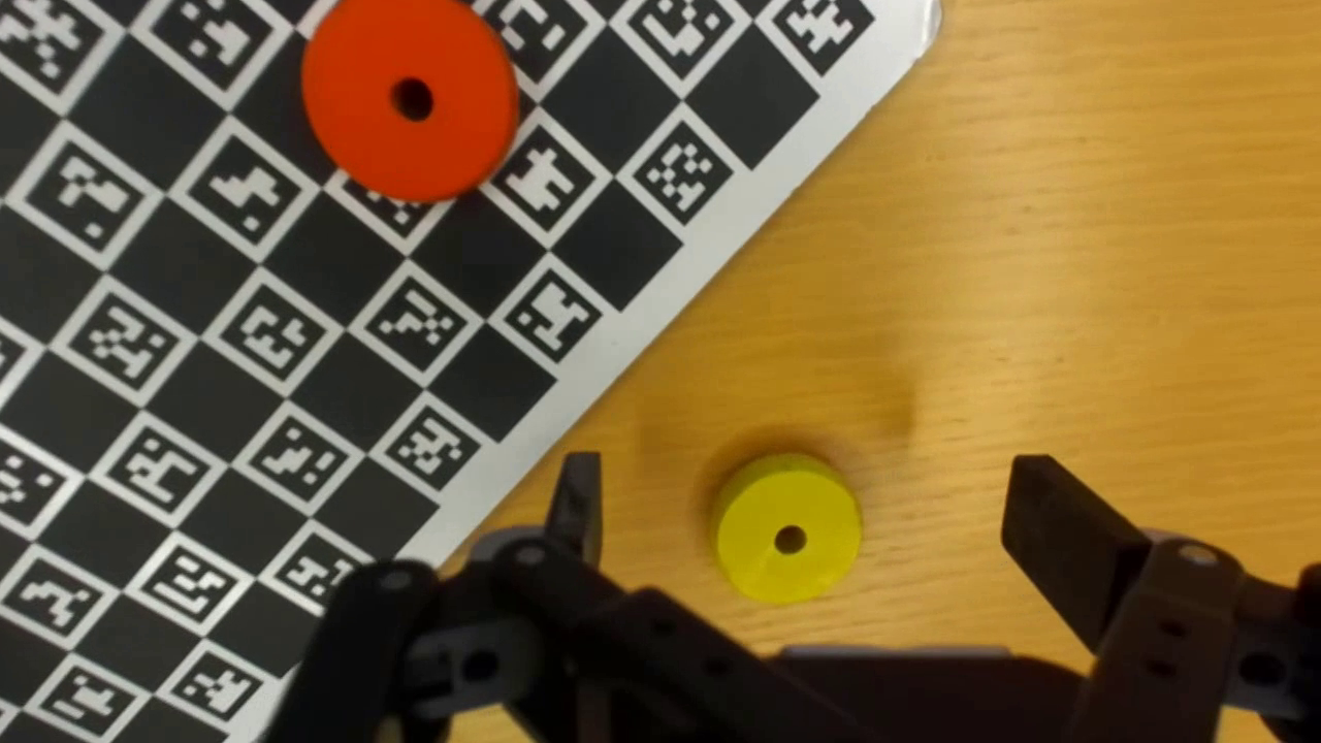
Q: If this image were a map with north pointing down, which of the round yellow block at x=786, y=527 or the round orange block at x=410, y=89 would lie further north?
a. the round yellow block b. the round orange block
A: a
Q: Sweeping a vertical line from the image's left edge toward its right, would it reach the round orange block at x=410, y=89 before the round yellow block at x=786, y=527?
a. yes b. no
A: a
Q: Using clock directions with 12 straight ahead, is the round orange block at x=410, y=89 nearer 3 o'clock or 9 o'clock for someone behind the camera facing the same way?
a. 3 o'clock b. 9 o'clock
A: b
